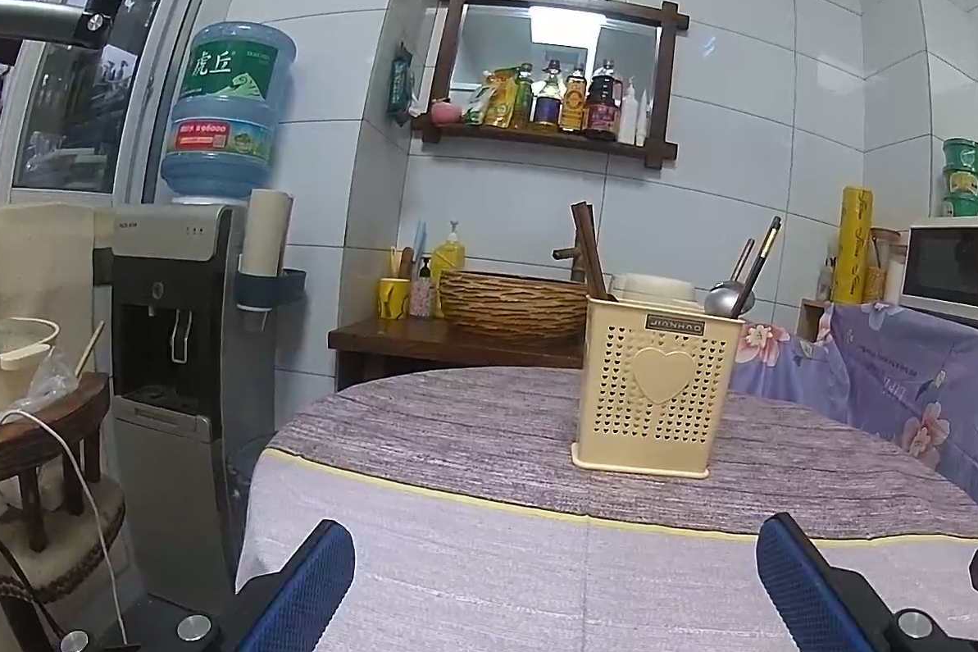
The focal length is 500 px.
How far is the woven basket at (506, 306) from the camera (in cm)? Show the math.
Actual span ~ 13.2 cm
Opposite edges: (508, 337), (515, 275)
Span in the image = sqrt((515 - 508)**2 + (337 - 275)**2) = 62 px
Distance = focal length * actual span / span in the image = 500 * 13.2 / 62 = 106.5 cm
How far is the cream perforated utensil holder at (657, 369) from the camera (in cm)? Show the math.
Actual span ~ 13.3 cm
Opposite edges: (582, 382), (725, 398)
Span in the image = sqrt((725 - 582)**2 + (398 - 382)**2) = 144 px
Distance = focal length * actual span / span in the image = 500 * 13.3 / 144 = 46.2 cm
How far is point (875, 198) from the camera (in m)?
1.331
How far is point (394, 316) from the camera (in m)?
1.271
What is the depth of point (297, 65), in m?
0.917
